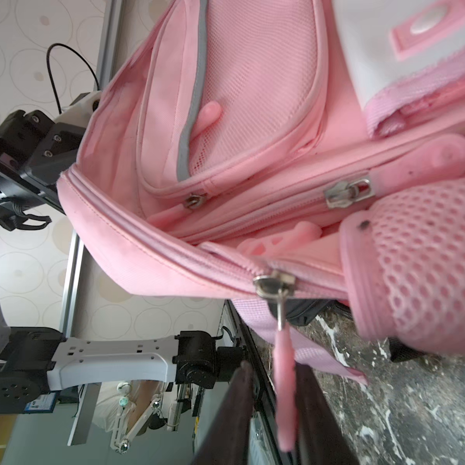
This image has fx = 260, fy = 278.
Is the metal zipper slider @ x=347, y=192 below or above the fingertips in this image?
above
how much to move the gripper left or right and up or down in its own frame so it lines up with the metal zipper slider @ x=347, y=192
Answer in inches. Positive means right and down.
[+1.3, -2.0]
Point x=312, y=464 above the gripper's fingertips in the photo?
no
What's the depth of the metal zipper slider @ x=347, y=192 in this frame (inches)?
4.4
